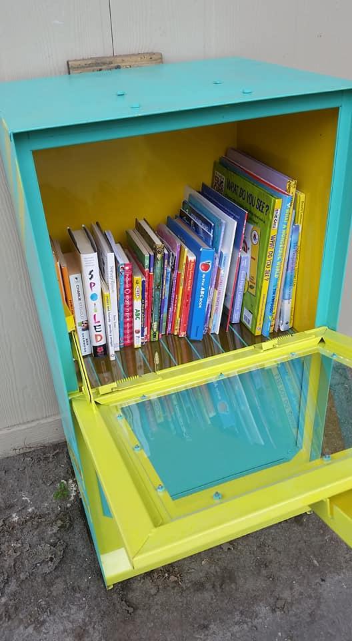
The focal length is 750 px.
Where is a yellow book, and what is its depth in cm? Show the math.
Pixel: (297, 222)
Edges: (292, 326), (301, 192)
Size in the image = √((301 − 292)² + (326 − 192)²) = 134 px
Real size ≈ 22.7 cm
Distance = focal length × real size ÷ size in the image = 750 × 22.7 ÷ 134 = 127.1 cm
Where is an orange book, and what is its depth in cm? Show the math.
Pixel: (187, 292)
Edges: (182, 335), (191, 252)
Size in the image = √((191 − 182)² + (335 − 252)²) = 83 px
Real size ≈ 14.9 cm
Distance = focal length × real size ÷ size in the image = 750 × 14.9 ÷ 83 = 134.6 cm
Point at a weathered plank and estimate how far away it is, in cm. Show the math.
Pixel: (113, 62)
Edges: (67, 66), (162, 57)
Size in the image = √((162 − 67)² + (66 − 57)²) = 95 px
Real size ≈ 16.7 cm
Distance = focal length × real size ÷ size in the image = 750 × 16.7 ÷ 95 = 131.8 cm
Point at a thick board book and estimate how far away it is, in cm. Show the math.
Pixel: (253, 238)
Edges: (243, 177), (261, 333)
Size in the image = √((261 − 243)² + (333 − 177)²) = 157 px
Real size ≈ 27.6 cm
Distance = focal length × real size ÷ size in the image = 750 × 27.6 ÷ 157 = 131.8 cm
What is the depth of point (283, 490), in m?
1.011
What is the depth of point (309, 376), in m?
1.268
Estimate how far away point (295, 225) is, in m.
1.286
